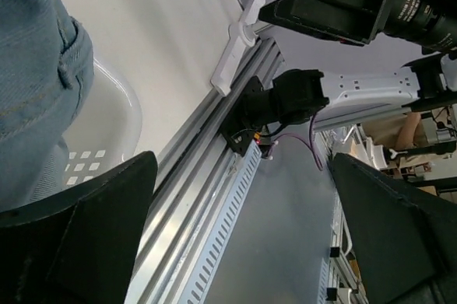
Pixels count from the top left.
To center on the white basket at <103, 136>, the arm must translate left.
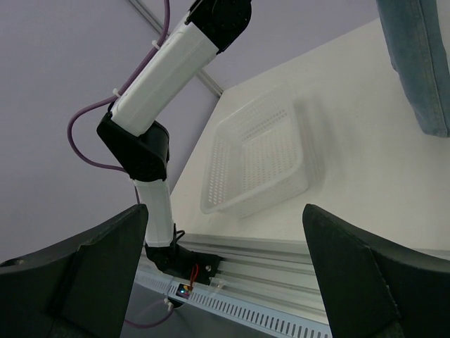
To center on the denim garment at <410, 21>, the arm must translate right.
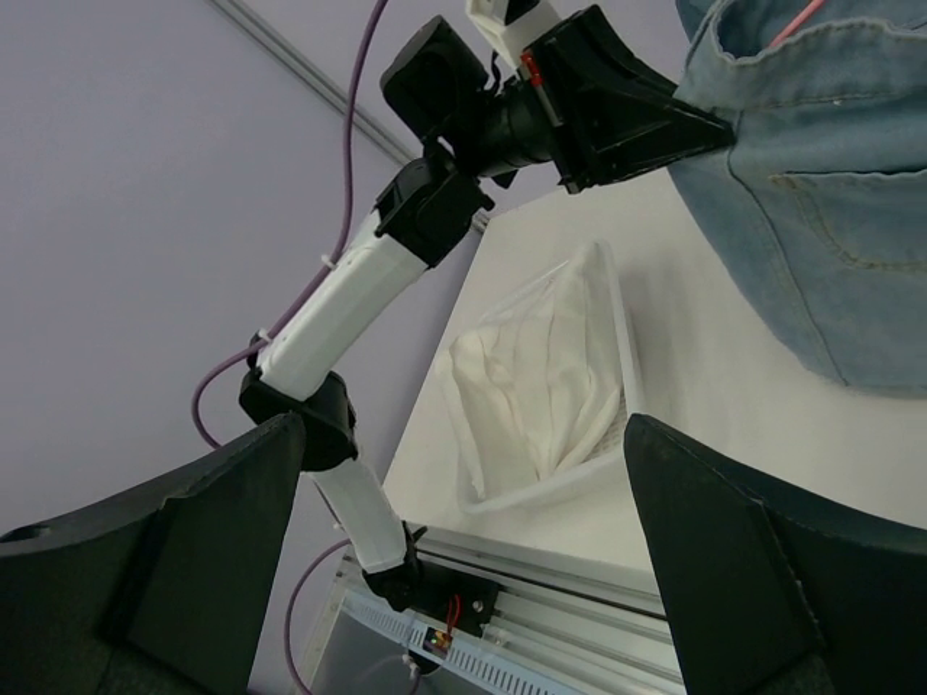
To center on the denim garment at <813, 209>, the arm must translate right.
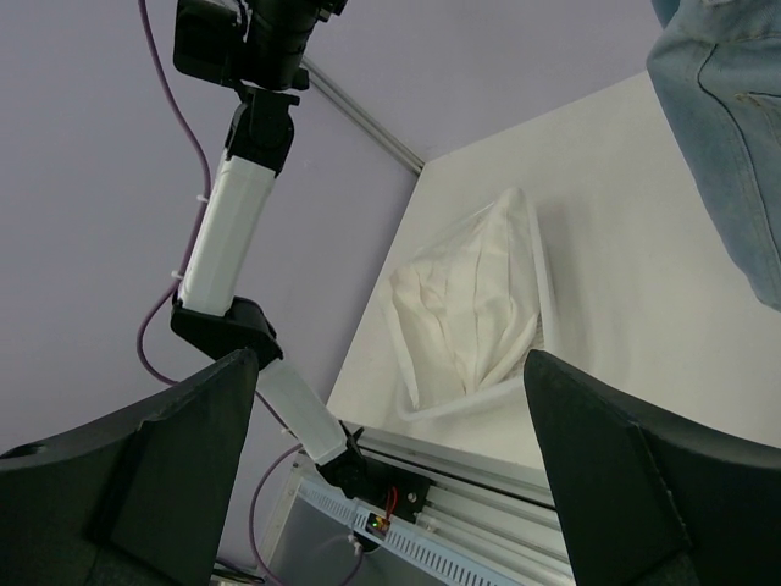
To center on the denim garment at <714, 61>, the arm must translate right.
